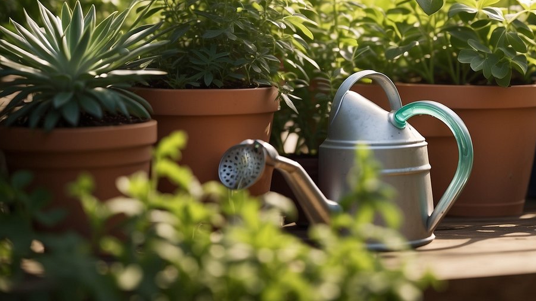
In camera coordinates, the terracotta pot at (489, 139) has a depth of 1.46 m.
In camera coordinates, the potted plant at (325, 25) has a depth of 1.52 m.
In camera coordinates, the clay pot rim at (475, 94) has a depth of 1.44 m.
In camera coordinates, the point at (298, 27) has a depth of 1.38 m.
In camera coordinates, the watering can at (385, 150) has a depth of 1.28 m.
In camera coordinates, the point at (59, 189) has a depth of 1.21 m.
